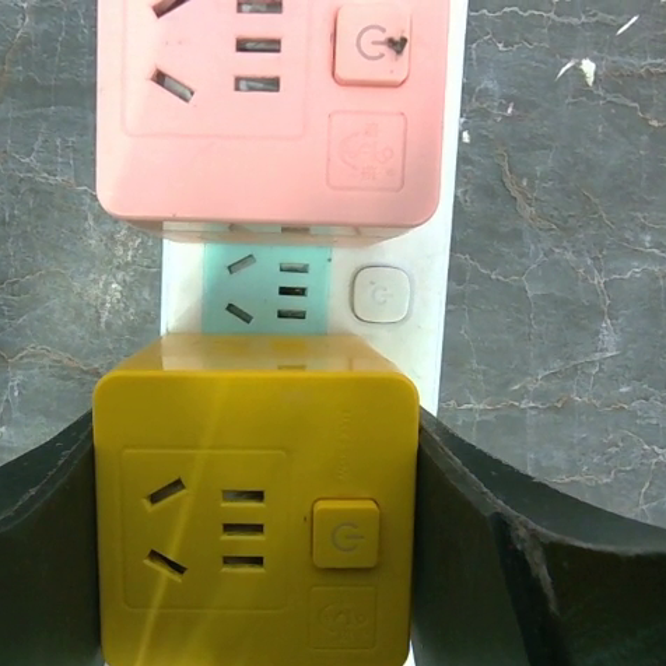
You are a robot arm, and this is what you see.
The distance from the fingertips to the pink cube seen at 263,114 is 0.07 m.
Measured from the fingertips, the yellow cube plug seen at 256,525 is 0.04 m away.
